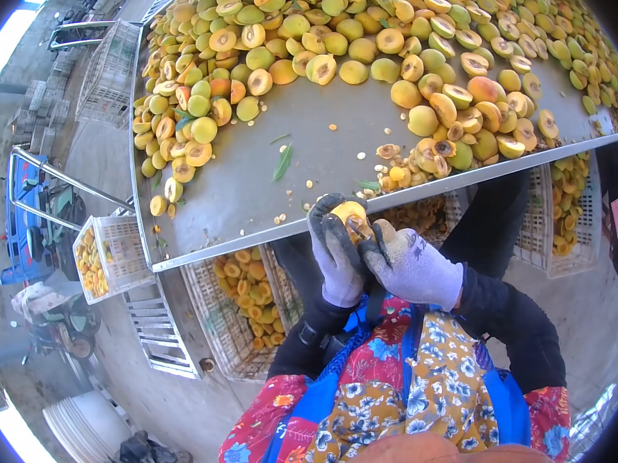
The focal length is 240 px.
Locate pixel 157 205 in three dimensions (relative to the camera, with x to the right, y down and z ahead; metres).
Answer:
(-0.412, -0.070, 0.545)

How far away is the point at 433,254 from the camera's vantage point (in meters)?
0.25

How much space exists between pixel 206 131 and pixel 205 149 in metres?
0.04

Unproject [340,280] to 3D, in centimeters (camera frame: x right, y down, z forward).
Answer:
(3.7, 5.9, 27.9)

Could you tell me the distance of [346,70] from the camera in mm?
387

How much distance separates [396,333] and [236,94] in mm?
559

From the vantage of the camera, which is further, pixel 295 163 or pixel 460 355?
pixel 295 163

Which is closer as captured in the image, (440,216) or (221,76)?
(221,76)

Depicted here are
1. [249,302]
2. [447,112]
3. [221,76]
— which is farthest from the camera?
[249,302]

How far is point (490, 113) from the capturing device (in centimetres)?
30.5

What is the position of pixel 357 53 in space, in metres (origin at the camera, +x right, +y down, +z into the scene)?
(0.102, -0.364, 0.376)

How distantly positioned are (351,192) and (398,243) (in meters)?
0.21

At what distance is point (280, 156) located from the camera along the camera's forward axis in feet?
1.53

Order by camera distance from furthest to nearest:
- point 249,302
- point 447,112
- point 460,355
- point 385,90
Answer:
point 249,302, point 385,90, point 447,112, point 460,355

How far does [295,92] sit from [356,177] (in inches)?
9.14

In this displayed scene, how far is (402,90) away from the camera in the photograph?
0.35 metres

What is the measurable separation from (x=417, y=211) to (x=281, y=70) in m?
0.55

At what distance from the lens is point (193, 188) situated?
1.779 feet

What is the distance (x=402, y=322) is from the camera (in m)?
0.34

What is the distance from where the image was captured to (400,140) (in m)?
0.40

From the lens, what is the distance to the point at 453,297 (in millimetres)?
225

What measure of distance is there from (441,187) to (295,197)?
27.5cm
